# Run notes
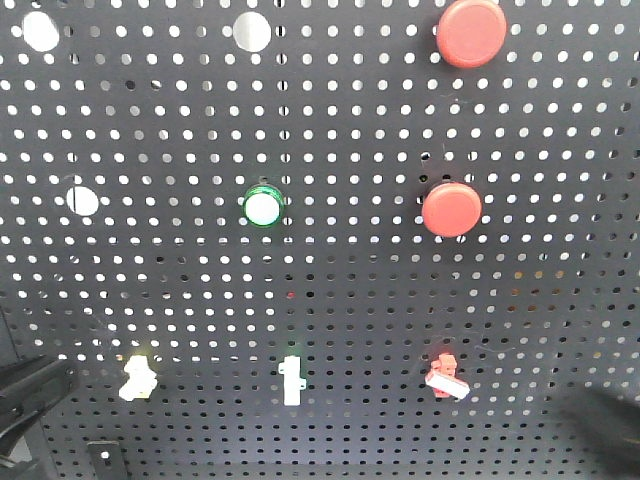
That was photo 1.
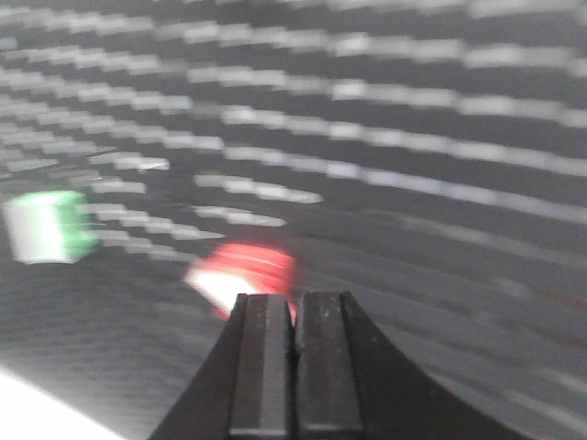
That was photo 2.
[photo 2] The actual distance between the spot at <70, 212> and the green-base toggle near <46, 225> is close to 0.020 metres.
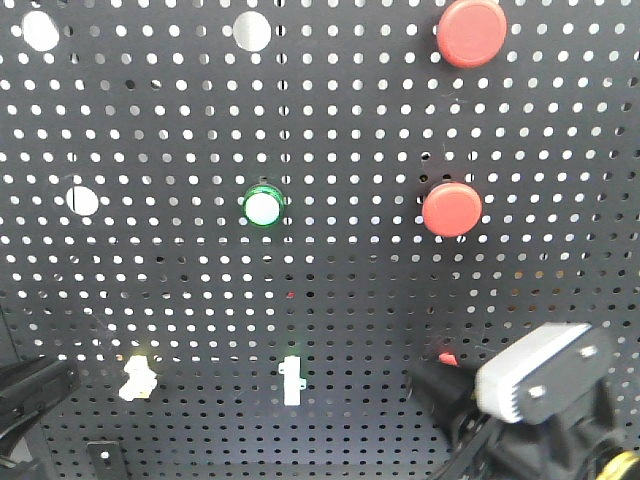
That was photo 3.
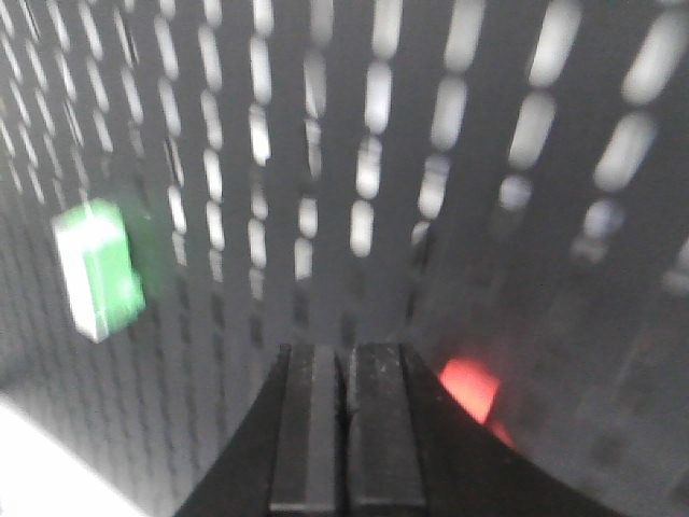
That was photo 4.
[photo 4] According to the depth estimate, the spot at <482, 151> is 0.116 metres from the camera.
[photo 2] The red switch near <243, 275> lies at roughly 0.219 metres from the camera.
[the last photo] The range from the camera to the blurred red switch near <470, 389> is 0.142 metres.
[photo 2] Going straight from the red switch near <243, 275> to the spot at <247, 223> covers 0.026 metres.
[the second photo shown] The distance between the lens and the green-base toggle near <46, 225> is 0.248 metres.
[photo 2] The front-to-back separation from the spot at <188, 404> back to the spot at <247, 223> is 0.141 metres.
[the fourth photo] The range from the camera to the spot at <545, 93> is 0.107 metres.
